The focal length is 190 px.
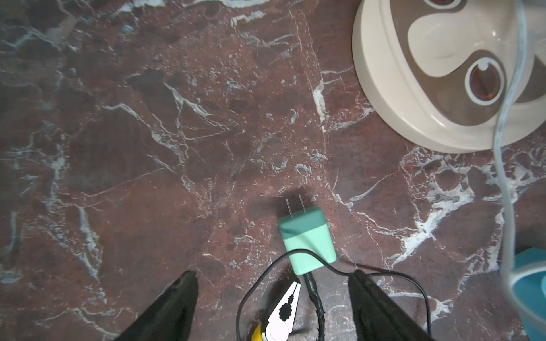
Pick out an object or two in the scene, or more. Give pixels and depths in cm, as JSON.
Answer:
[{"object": "pale-green adapter", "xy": [307, 239], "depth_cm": 16.6}, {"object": "yellow-handled pliers", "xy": [283, 315], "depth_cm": 17.2}]

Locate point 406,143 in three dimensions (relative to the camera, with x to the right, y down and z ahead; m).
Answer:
(0.142, -0.027, 0.203)

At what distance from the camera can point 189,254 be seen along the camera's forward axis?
0.188m

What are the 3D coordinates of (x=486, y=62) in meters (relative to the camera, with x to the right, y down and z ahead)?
(0.200, -0.094, 0.178)

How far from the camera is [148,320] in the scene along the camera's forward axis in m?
0.063

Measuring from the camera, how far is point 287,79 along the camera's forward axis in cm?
20.5

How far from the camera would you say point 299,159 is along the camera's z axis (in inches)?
7.82

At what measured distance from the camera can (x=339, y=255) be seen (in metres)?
0.192

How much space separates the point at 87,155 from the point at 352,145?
0.893 ft

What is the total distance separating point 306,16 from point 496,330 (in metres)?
0.362

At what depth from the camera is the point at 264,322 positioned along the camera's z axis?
0.583 feet

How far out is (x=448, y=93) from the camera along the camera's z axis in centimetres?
17.9

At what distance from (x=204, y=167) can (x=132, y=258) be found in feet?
0.354

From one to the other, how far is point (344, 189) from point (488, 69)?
168 millimetres

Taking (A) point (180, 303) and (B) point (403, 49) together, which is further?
(B) point (403, 49)

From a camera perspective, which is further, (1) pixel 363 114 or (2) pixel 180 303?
(1) pixel 363 114

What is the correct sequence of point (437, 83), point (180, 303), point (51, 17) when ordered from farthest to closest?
point (51, 17)
point (437, 83)
point (180, 303)

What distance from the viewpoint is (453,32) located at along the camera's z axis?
0.180 metres
